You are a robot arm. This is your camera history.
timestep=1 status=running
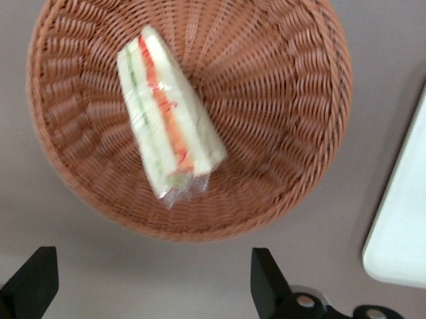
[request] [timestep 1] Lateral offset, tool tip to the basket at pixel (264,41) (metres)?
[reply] right by 0.091 m
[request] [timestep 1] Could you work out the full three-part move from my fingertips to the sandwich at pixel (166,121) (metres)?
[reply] right by 0.001 m; up by 0.056 m; forward by 0.106 m
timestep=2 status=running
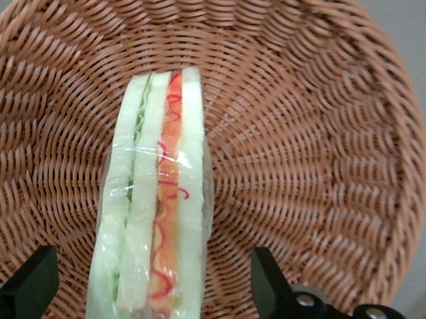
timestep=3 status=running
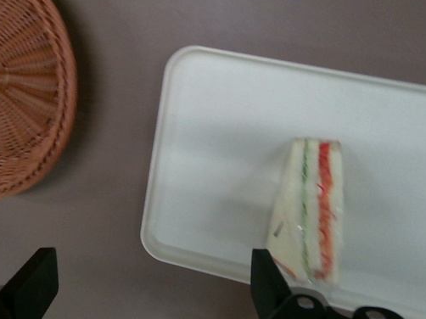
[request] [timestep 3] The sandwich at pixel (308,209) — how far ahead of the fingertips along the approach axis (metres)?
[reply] 0.199 m
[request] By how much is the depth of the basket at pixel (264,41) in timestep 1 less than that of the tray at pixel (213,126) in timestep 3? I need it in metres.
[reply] 0.068 m
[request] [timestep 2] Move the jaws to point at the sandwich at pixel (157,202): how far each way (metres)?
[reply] right by 0.001 m; up by 0.027 m
